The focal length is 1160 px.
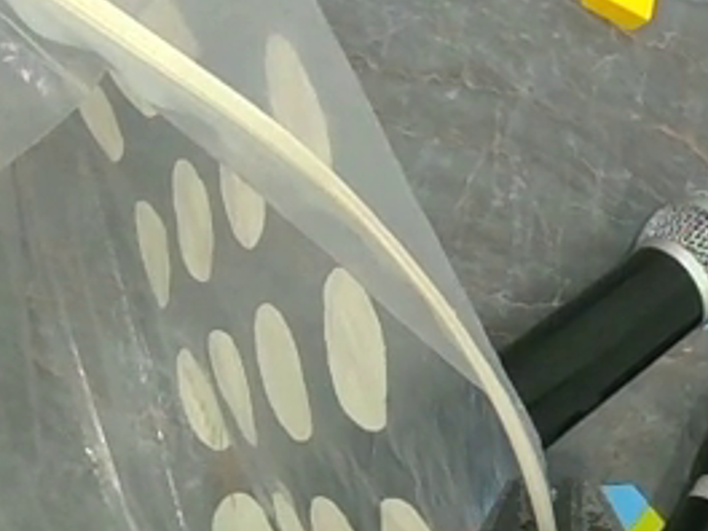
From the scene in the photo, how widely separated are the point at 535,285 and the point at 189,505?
14.5 centimetres

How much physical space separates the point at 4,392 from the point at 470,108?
0.597 ft

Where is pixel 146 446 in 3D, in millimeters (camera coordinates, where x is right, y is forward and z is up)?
(-58, 347, -53)

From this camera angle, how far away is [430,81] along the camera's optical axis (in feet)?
1.35

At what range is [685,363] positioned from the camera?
435 mm

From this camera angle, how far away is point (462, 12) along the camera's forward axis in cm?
42.3

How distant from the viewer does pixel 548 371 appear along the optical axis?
0.37 m

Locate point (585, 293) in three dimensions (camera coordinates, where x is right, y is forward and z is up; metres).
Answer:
(0.080, 0.393, -0.009)

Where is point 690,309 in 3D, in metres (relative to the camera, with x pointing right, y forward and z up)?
(0.117, 0.391, -0.015)

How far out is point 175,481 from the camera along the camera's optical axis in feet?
1.14

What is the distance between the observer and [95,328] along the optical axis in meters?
0.35

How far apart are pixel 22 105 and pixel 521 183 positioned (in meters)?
0.17

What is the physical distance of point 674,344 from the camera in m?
0.39

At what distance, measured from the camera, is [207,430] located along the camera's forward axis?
1.150 feet

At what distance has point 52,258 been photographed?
0.35 metres
